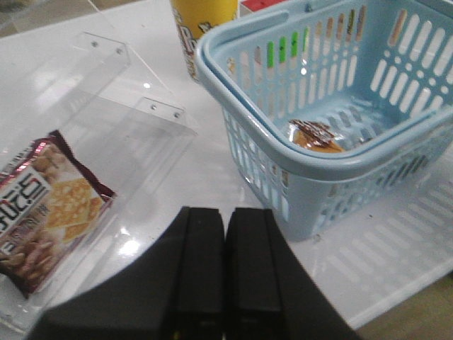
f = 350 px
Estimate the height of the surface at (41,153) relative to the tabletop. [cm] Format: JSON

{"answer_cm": 13}

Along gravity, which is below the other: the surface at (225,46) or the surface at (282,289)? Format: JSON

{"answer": "surface at (225,46)"}

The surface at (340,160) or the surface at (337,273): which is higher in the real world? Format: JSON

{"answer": "surface at (340,160)"}

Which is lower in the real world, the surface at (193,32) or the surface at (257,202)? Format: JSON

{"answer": "surface at (257,202)"}

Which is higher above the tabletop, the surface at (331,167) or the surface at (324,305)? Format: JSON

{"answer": "surface at (324,305)"}

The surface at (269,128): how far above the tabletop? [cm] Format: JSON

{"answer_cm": 18}

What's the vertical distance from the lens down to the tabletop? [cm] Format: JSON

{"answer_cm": 39}

